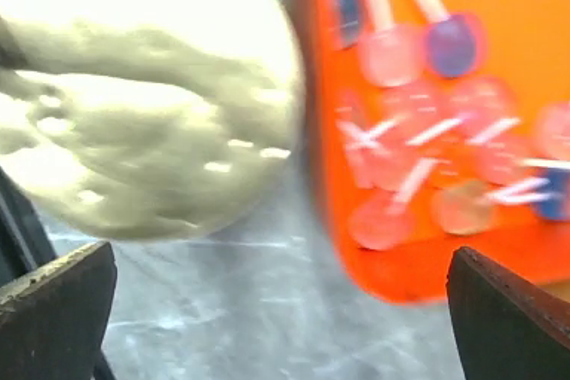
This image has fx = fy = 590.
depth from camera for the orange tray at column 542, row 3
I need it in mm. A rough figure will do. Approximately 221 millimetres.
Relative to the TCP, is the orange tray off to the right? yes
